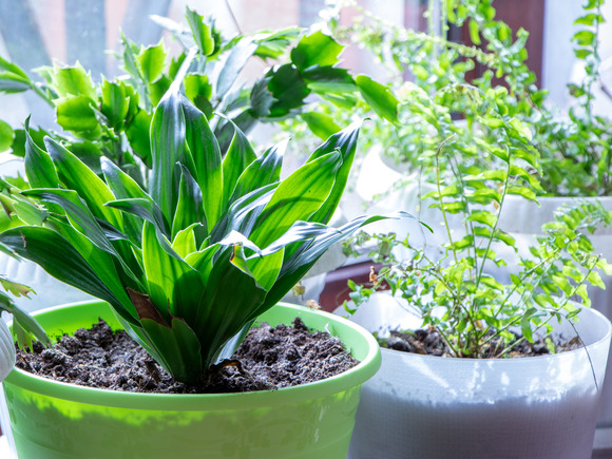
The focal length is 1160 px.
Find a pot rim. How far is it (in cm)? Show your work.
Location: (218, 399)
Edge pixels: (6, 383), (380, 361)
Span in the image = √((380 - 6)² + (383 - 361)²) = 375 px
Actual span ≈ 20.5 cm
Depth = focal length · actual span / span in the image = 1160 · 20.5 / 375 = 63.4 cm
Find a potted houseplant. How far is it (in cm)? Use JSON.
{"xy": [141, 91], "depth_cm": 84.1}
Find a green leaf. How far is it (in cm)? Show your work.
Location: (61, 261)
Edge pixels: (10, 229), (131, 305)
Span in the image = √((131 - 10)² + (305 - 229)²) = 143 px
Actual span ≈ 8.2 cm
Depth = focal length · actual span / span in the image = 1160 · 8.2 / 143 = 66.5 cm
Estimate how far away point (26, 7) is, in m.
1.017
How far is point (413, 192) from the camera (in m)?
0.965
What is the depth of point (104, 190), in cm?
68.1
